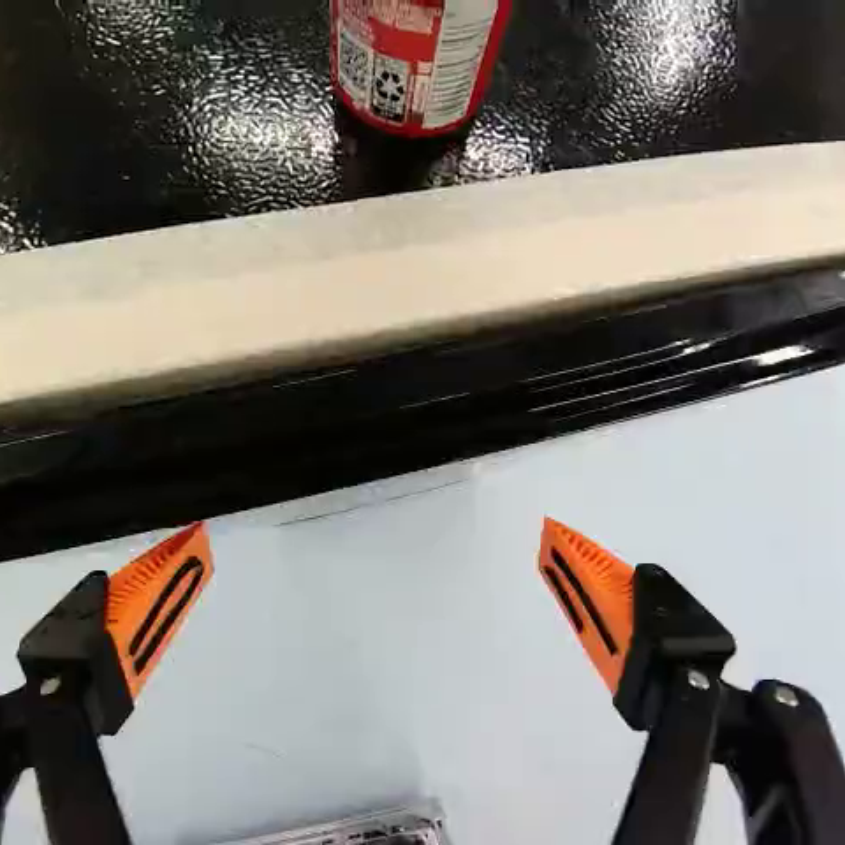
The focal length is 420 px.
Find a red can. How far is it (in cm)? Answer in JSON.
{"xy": [421, 62], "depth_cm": 12.6}
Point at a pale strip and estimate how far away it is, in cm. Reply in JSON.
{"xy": [375, 275], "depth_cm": 14.3}
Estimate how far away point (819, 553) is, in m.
0.982
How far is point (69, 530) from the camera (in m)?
0.148
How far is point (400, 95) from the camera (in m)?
0.137
